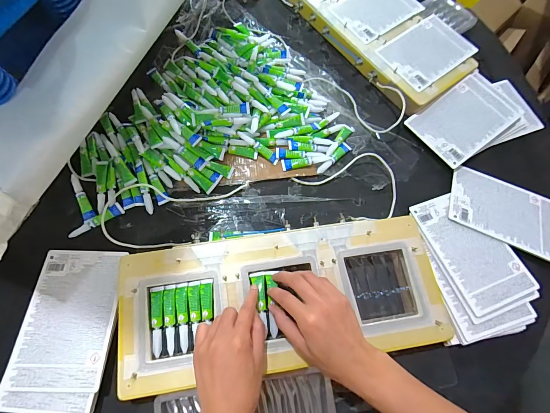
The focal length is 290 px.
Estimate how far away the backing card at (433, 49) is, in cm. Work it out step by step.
Edge pixels: (395, 74), (455, 30)
True size ≈ 14.1 cm
Apparent size = sqrt((455 - 395)^2 + (74 - 30)^2) = 74 px
Depth = focal length * true size / apparent size = 290 * 14.1 / 74 = 55.3 cm
